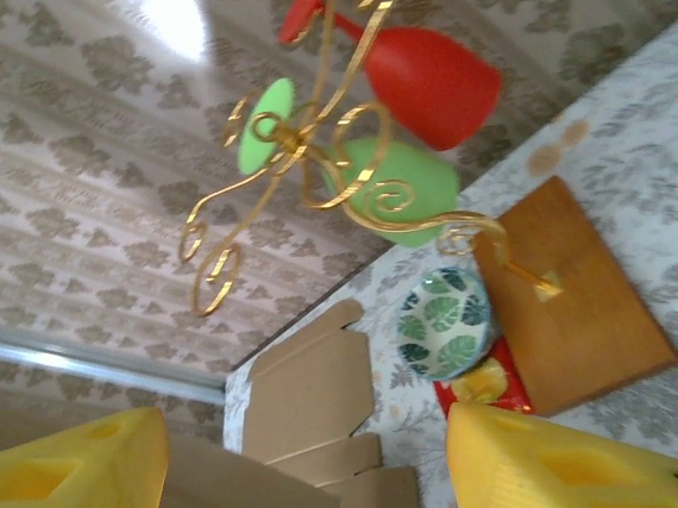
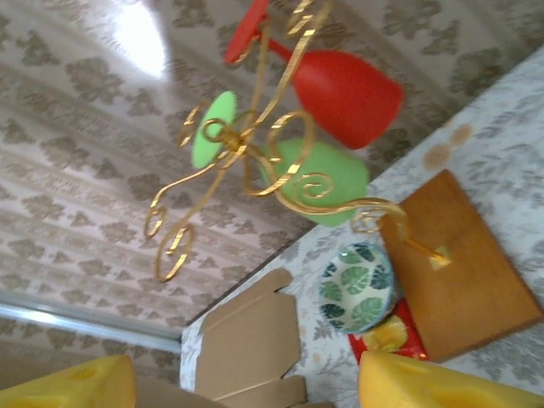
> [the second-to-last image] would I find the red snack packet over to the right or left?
Right
